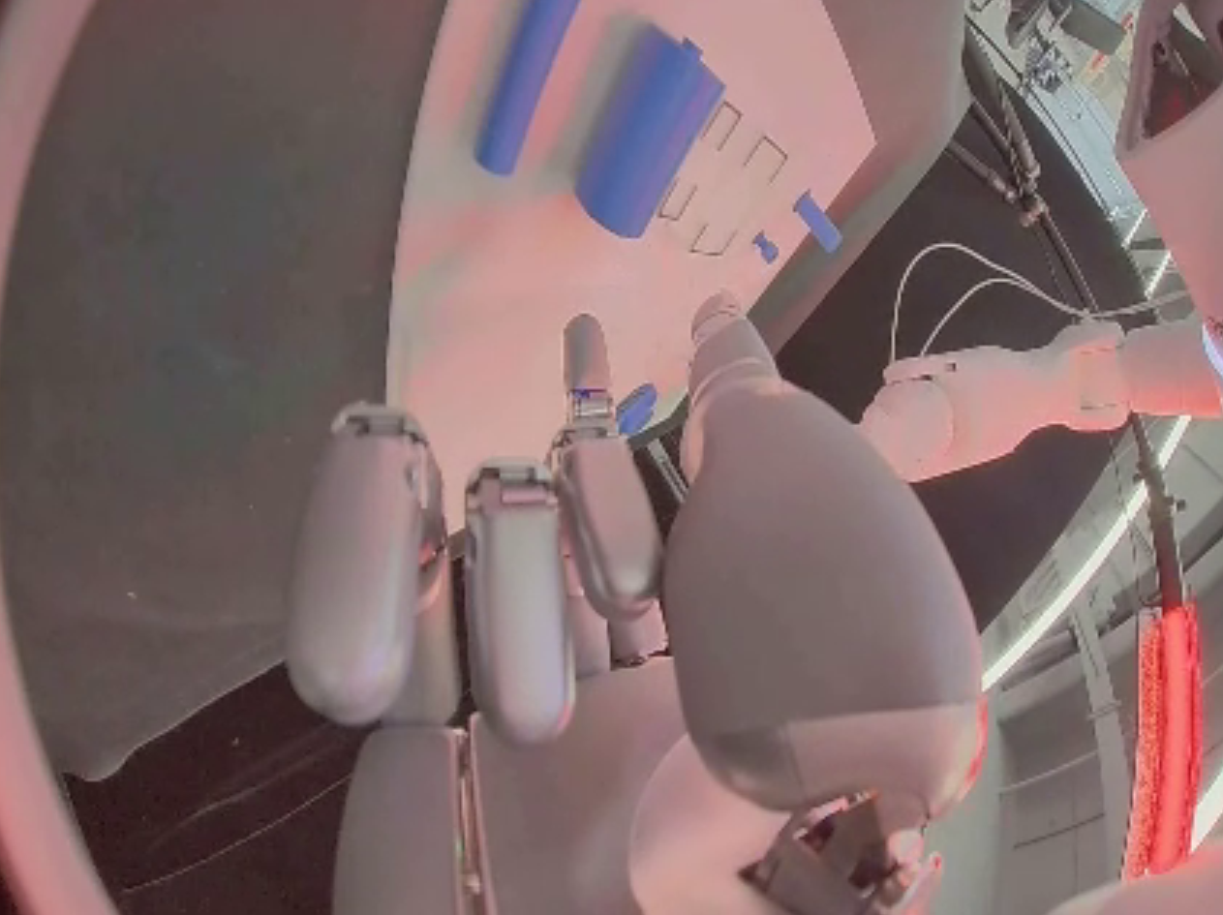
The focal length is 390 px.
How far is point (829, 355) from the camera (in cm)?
78.5
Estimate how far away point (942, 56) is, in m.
0.267
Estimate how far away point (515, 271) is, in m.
0.158
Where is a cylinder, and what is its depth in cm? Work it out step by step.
Position in the image: (640, 132)
Endpoints: (603, 225), (691, 45)
Apparent size = sqrt((691 - 603)**2 + (225 - 45)**2) = 200 px
True size ~ 6.2 cm
Distance = focal length * true size / apparent size = 390 * 6.2 / 200 = 12.1 cm
